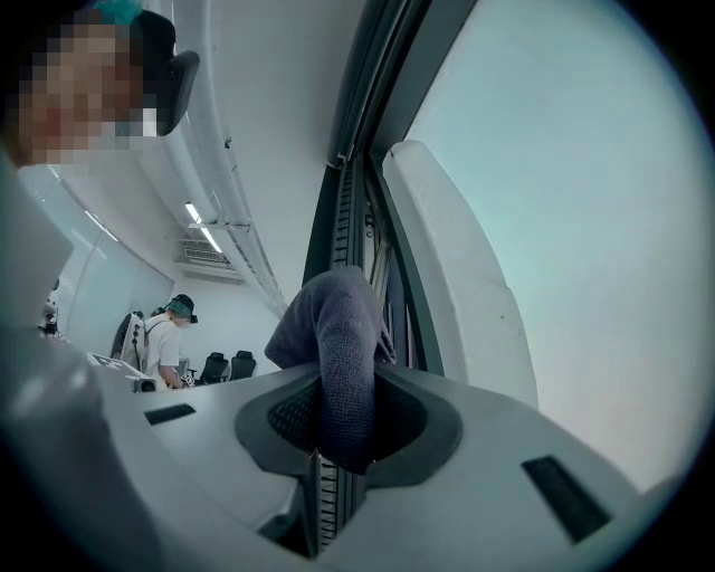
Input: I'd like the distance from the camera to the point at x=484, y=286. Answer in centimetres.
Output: 14.3 centimetres
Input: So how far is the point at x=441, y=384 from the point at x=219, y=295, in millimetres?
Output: 4657 millimetres
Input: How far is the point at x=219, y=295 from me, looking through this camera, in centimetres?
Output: 339.4 centimetres
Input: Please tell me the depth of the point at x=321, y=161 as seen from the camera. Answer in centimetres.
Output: 37.6 centimetres
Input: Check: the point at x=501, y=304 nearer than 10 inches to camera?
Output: Yes
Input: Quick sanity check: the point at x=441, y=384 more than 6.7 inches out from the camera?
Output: No
